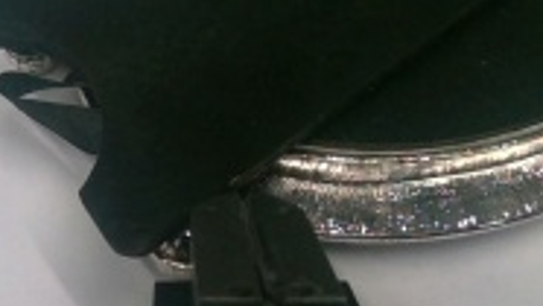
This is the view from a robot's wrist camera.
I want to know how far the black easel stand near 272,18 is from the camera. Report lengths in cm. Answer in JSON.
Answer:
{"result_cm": 11}
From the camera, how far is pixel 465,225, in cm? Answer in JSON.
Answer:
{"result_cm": 10}
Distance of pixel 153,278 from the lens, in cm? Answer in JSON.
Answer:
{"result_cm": 11}
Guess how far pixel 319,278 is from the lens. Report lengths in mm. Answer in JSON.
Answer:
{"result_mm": 74}
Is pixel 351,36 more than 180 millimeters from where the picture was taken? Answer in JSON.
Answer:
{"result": false}
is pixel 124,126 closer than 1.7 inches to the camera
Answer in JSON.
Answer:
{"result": false}
